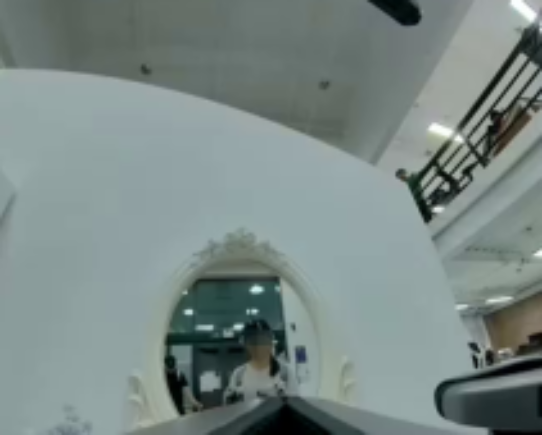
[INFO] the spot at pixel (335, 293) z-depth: 75.8 cm
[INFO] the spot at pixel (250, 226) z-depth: 86.6 cm
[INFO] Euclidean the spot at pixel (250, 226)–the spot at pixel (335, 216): 34.7 cm
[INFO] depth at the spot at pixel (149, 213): 84.4 cm
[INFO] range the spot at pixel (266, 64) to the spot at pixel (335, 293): 410.8 cm
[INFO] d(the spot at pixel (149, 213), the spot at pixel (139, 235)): 9.3 cm
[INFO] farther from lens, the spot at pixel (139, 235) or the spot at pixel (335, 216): The spot at pixel (335, 216)
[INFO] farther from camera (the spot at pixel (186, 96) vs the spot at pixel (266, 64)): The spot at pixel (266, 64)
